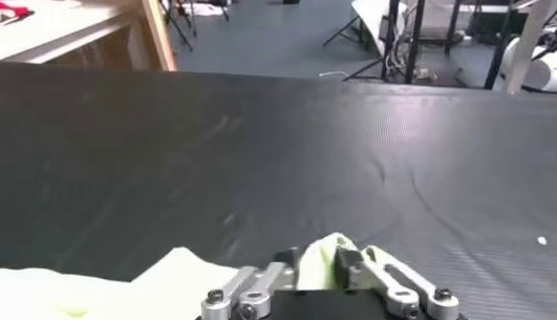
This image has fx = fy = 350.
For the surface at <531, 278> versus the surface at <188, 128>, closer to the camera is the surface at <531, 278>.
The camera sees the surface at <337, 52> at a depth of 303.9 centimetres.
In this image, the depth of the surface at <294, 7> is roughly 454.8 centimetres.
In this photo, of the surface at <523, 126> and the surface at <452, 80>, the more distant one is the surface at <452, 80>.
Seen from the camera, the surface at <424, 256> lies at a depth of 23.9 centimetres.
